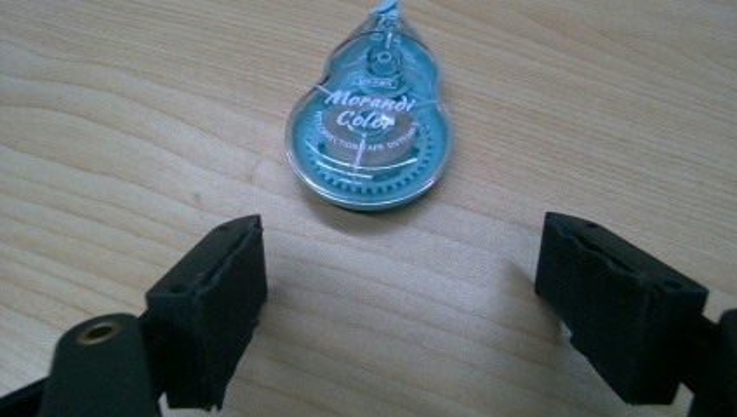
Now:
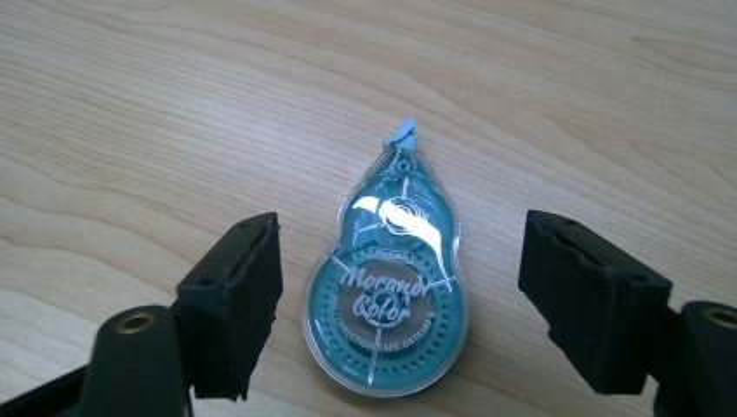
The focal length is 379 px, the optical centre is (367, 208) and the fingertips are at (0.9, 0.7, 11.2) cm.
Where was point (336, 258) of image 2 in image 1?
[321, 87]
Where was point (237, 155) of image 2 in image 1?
[225, 38]
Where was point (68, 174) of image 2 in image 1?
[54, 51]
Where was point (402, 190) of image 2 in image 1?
[386, 43]
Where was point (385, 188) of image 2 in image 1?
[369, 44]
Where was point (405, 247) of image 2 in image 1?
[390, 78]
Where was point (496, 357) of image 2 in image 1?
[482, 187]
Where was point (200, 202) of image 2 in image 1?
[187, 71]
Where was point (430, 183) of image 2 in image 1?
[413, 40]
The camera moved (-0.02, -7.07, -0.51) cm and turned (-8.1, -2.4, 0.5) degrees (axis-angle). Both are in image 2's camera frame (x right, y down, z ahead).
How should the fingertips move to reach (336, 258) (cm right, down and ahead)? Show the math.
In image 1: (321, 87)
Lens distortion: small
With the camera's turn undone = (321, 87) rotated by (8.1, 2.4, -0.5) degrees = (334, 26)
Parallax in y = 26 - 258 = -232 px
Pixels from centre = 26 - 208 = -182 px
Depth = (focal length · move down - pixels from centre · move ahead) / parallax = (379 · (-7.07) - (-182) · (-0.51)) / (-232) = (-2679.53 - 92.82) / (-232) = -2772.35 / (-232) = 11.9 cm
Right of the camera = (x - centre x) · depth / focal length = (336 - 367) · 11.9 / 379 = -1.0 cm
Down from the camera = (y - centre y) · depth / focal length = (258 - 208) · 11.9 / 379 = 1.6 cm
Offset = (right, down, depth) - fingertips = (-1.0, 1.6, 11.9) - (0.9, 0.7, 11.2) = (-1.9, 0.9, 0.7) cm
Between the fingers? maybe
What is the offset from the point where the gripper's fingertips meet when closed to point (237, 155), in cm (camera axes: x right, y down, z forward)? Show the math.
In image 1: (225, 38)
Lens distortion: small
With the camera's turn undone = (225, 38) rotated by (8.1, 2.4, -0.5) degrees = (231, -27)
Parallax in y = -27 - 155 = -182 px
Pixels from centre = -27 - 208 = -235 px
Depth = (focal length · move down - pixels from centre · move ahead) / parallax = (379 · (-7.07) - (-235) · (-0.51)) / (-182) = (-2679.53 - 119.85) / (-182) = -2799.38 / (-182) = 15.4 cm
Right of the camera = (x - centre x) · depth / focal length = (237 - 367) · 15.4 / 379 = -5.3 cm
Down from the camera = (y - centre y) · depth / focal length = (155 - 208) · 15.4 / 379 = -2.2 cm
Offset = (right, down, depth) - fingertips = (-5.3, -2.2, 15.4) - (0.9, 0.7, 11.2) = (-6.2, -2.9, 4.2) cm
Between the fingers? no
